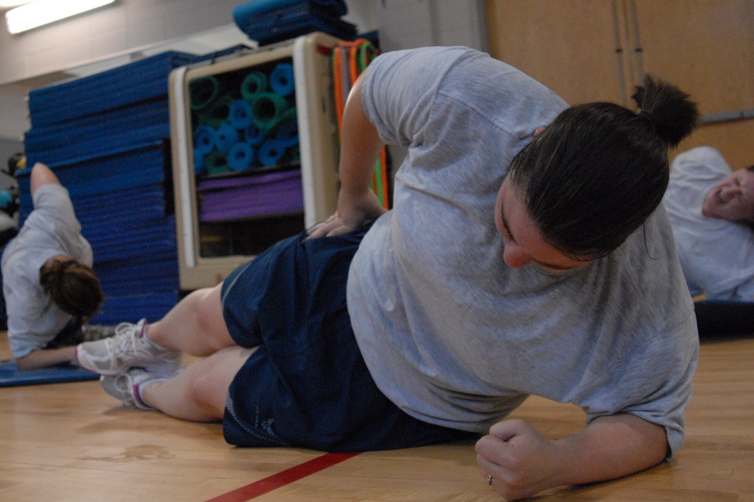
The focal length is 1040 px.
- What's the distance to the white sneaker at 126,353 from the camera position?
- Approximately 2.36 meters.
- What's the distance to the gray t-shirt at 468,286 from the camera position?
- Approximately 1.60 meters.
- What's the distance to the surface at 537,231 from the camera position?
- Approximately 1.43 meters.
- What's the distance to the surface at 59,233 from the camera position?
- Approximately 3.54 meters.
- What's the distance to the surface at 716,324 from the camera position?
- Approximately 2.90 meters.
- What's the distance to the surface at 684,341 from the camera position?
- Approximately 1.59 meters.
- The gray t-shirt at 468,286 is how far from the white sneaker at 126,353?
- Approximately 1.05 meters.
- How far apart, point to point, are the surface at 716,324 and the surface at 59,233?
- Approximately 2.14 meters.
